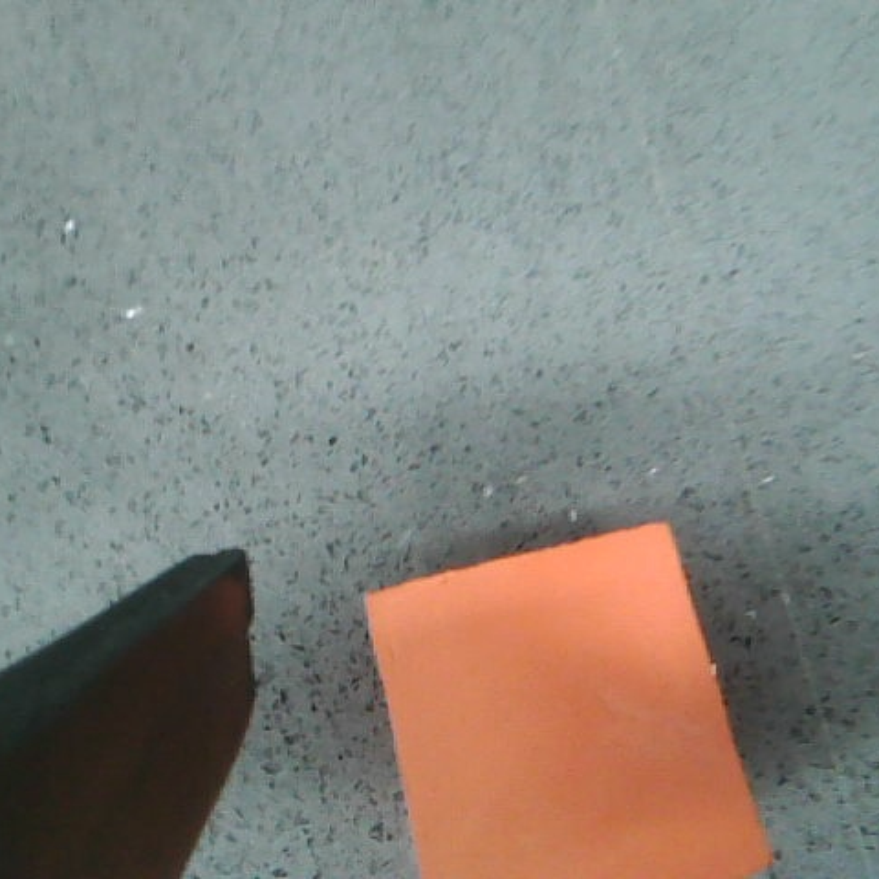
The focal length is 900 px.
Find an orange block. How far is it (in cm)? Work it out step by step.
Pixel: (564, 746)
Edges: (401, 769), (720, 695)
Apparent size = sqrt((720 - 401)**2 + (769 - 695)**2) = 327 px
Physical size ~ 5.7 cm
Distance = focal length * physical size / apparent size = 900 * 5.7 / 327 = 15.7 cm
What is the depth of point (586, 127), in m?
0.286
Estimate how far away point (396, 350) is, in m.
0.247
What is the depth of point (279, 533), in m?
0.223
